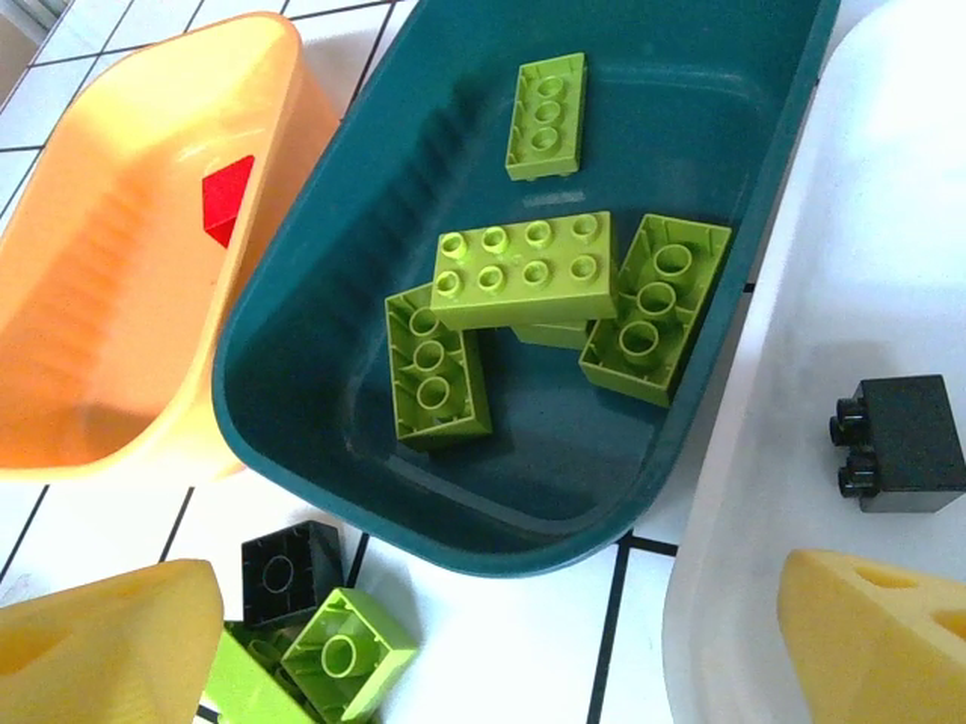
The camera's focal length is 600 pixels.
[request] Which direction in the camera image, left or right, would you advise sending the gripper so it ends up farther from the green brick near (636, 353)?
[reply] left
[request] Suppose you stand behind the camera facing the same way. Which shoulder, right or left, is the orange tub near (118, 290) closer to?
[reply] left
